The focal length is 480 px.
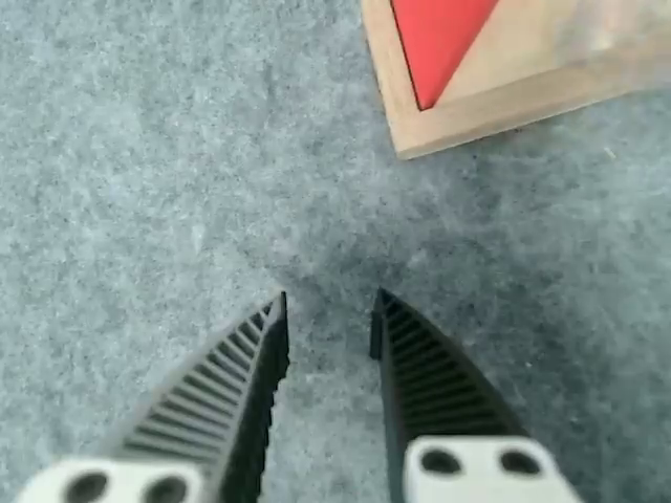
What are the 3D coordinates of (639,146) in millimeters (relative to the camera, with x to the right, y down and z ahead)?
(81, -26, 123)

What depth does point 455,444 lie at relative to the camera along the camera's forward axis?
74 millimetres

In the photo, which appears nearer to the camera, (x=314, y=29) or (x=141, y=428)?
(x=141, y=428)

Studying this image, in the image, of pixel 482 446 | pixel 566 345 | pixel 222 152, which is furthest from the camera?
pixel 222 152

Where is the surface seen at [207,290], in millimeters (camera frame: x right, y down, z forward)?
(-35, 13, 141)

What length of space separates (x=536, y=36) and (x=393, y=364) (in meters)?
0.10

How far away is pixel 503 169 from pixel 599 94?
29 mm

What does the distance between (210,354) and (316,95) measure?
0.261 feet

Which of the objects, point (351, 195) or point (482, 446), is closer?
point (482, 446)

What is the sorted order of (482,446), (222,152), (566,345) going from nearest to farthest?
(482,446) < (566,345) < (222,152)

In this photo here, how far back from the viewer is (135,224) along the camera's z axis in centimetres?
14.7

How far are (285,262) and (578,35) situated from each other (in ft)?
0.33

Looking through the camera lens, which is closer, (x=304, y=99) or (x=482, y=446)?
(x=482, y=446)

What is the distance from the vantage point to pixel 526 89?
0.12 meters

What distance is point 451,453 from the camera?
0.07 m

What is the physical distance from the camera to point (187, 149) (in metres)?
0.14

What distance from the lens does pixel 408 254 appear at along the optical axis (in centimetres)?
13.1

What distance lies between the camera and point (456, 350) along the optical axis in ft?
0.33

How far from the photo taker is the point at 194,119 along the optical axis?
0.477 ft

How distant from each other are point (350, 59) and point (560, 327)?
93mm

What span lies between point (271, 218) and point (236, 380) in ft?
0.19

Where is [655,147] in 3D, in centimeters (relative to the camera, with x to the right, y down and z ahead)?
(8.5, -2.5, 12.2)

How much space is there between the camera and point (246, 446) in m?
0.09
